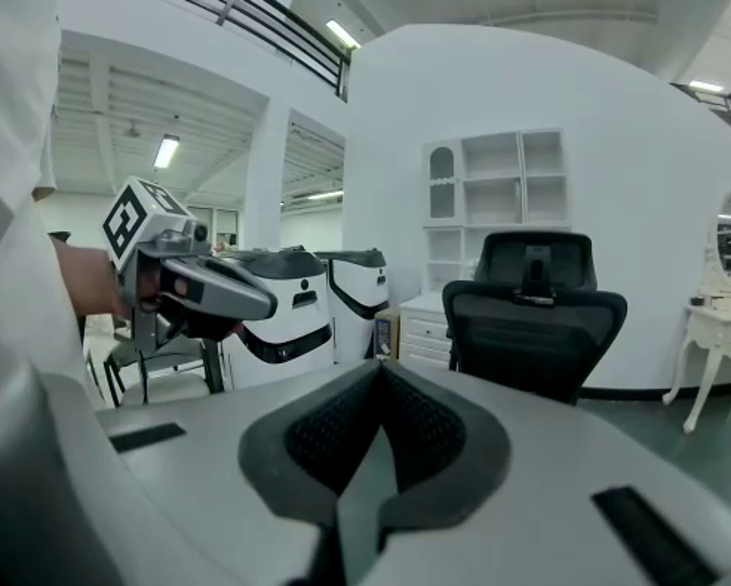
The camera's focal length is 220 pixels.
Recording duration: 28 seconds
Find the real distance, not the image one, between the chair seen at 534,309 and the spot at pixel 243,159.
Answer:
3787 mm
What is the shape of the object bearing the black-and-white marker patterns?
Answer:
A cube
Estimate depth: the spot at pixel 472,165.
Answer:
1319 mm
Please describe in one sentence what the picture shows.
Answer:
The picture shows a wide-angle view past dark gripper jaws into a white-walled room with an office chair, a white cabinet, white and black machines, and a person holding a device bearing a black-and-white marker.
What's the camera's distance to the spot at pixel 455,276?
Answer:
1498 mm
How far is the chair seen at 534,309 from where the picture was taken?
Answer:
469 mm
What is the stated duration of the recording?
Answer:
28 seconds
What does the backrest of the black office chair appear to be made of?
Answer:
The backrest appears to be made of mesh fabric.
